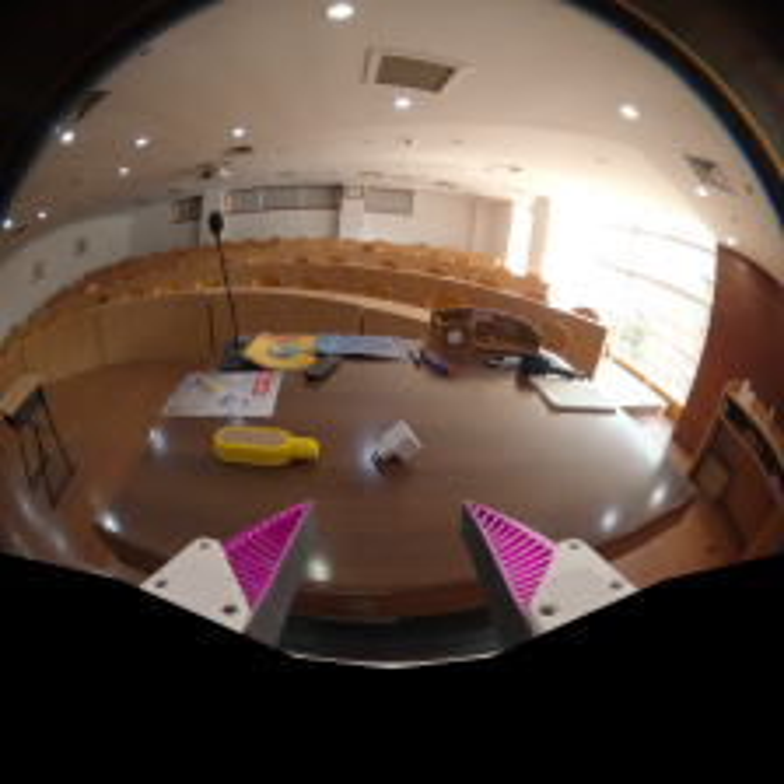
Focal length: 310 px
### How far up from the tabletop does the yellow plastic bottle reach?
Roughly 1.4 inches

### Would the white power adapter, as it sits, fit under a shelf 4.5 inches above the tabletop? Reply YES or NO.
YES

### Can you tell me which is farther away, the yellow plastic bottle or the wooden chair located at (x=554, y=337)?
The wooden chair

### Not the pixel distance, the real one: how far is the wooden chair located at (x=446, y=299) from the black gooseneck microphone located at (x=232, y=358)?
Roughly 99.3 inches

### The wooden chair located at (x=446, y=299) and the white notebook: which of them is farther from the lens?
The wooden chair

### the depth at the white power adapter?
Roughly 19.2 inches

